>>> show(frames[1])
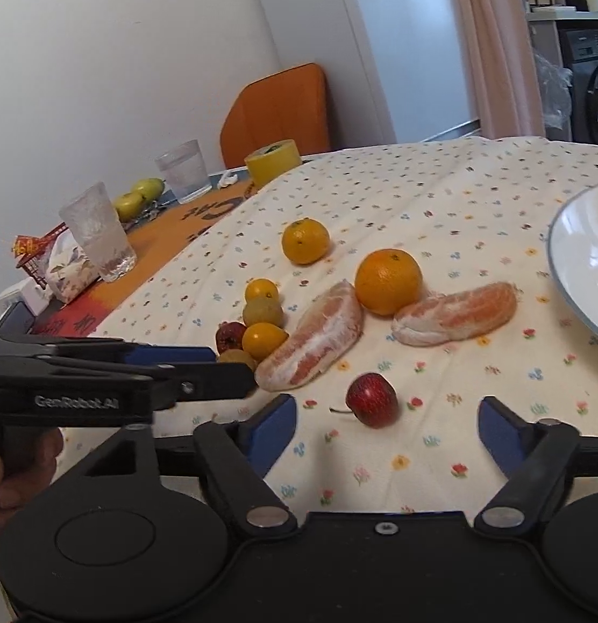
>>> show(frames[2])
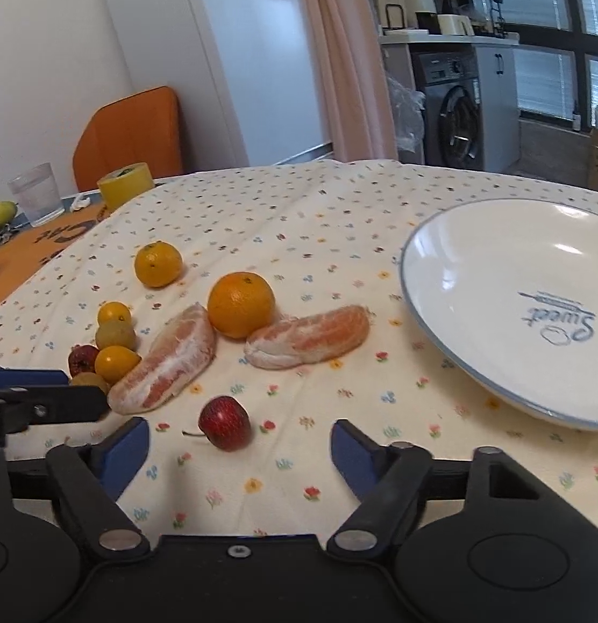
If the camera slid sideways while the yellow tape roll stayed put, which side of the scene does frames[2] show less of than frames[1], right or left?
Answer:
left
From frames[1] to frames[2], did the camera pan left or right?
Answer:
right
